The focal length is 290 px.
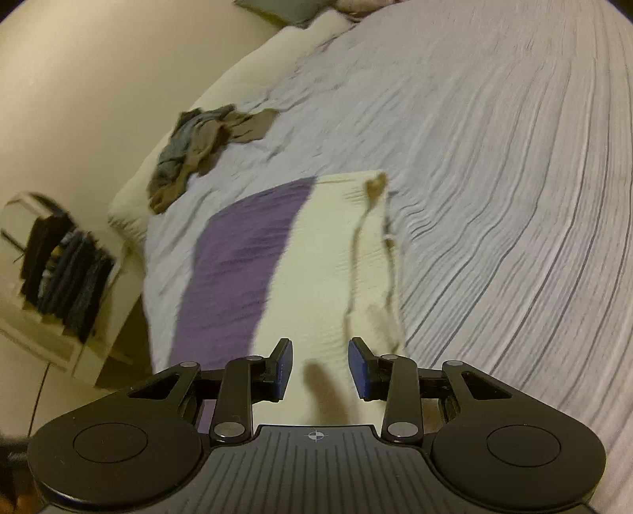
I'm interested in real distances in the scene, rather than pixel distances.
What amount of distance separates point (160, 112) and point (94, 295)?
32.21 inches

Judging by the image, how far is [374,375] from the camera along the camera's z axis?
99 mm

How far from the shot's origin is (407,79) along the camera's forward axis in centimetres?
41.2

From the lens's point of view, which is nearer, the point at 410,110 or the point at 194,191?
the point at 410,110

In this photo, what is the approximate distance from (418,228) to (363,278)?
0.068 m

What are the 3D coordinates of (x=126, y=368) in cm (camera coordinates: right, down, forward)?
(-96.1, 46.8, 121.2)

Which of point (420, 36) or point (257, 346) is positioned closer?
point (257, 346)

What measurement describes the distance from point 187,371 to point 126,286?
1104mm

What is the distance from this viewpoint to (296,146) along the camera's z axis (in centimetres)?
54.7

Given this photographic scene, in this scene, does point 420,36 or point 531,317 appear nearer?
point 531,317

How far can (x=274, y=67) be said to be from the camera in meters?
1.006

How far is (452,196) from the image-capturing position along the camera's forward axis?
0.777ft

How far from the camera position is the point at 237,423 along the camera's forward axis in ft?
0.199

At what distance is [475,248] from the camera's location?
0.193m

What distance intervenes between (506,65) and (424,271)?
0.347 meters

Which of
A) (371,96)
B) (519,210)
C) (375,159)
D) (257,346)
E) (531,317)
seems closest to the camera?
(531,317)

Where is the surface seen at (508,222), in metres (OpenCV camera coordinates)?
(0.143, -0.039, 0.187)

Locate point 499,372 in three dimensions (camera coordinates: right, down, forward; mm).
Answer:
(105, 56, 141)

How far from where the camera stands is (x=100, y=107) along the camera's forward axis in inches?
34.26

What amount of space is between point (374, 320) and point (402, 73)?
0.479 m

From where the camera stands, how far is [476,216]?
0.209 metres

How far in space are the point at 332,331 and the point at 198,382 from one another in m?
0.137

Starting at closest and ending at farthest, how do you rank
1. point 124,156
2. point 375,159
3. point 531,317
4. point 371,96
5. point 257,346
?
point 531,317, point 257,346, point 375,159, point 371,96, point 124,156
